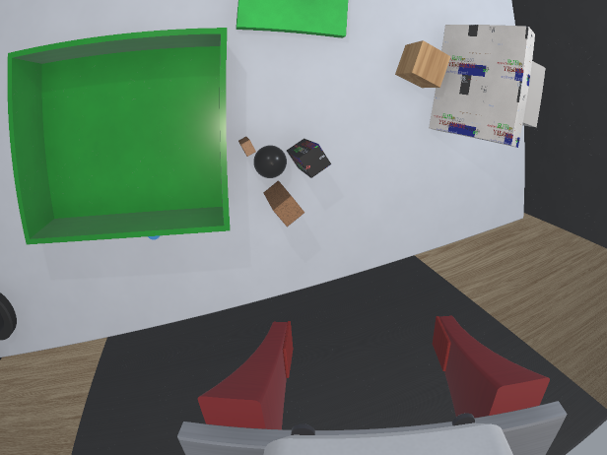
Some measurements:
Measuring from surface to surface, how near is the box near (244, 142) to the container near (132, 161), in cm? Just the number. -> 1.7
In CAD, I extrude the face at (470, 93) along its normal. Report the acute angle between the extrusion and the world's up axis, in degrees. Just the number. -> 67
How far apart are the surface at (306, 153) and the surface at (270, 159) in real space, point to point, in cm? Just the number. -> 5.2
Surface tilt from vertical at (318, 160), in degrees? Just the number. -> 90
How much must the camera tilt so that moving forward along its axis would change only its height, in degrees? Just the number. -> 23
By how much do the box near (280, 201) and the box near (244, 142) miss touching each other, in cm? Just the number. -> 5.9
